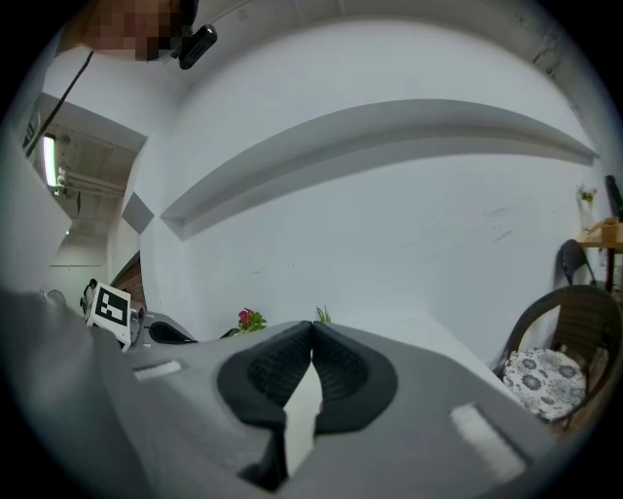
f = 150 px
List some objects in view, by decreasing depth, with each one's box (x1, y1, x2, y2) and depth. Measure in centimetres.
- green plant: [238, 308, 267, 333], 48.4 cm
- green plant: [316, 305, 332, 323], 45.7 cm

